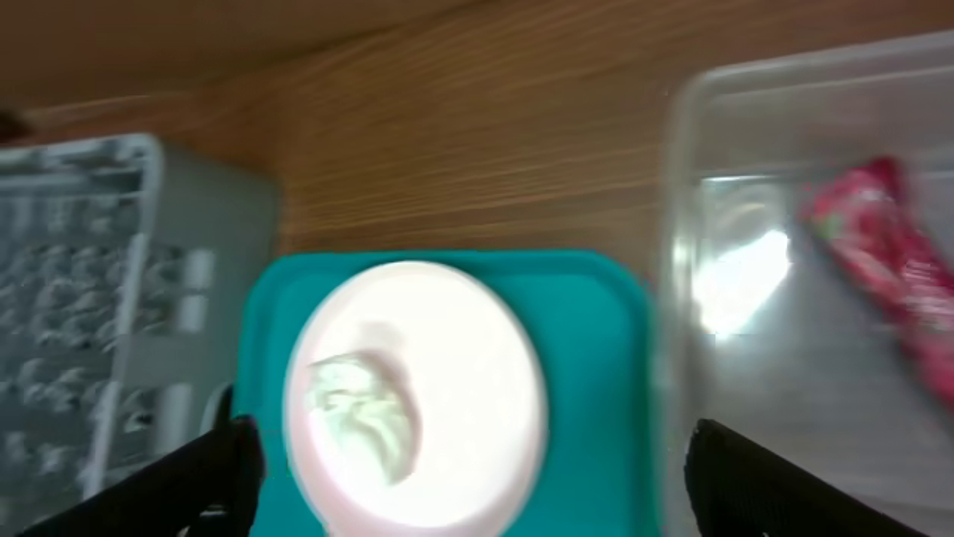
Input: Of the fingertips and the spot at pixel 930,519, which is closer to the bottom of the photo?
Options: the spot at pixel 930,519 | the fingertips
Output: the spot at pixel 930,519
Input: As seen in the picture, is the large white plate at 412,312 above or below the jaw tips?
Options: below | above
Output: above
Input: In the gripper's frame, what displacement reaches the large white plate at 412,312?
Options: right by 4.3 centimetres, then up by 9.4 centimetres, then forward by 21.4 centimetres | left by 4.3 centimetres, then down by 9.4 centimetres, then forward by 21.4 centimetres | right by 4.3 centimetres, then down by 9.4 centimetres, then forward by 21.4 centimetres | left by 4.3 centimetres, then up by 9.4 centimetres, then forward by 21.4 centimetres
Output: left by 4.3 centimetres, then down by 9.4 centimetres, then forward by 21.4 centimetres
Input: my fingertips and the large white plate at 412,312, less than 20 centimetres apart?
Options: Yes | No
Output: No
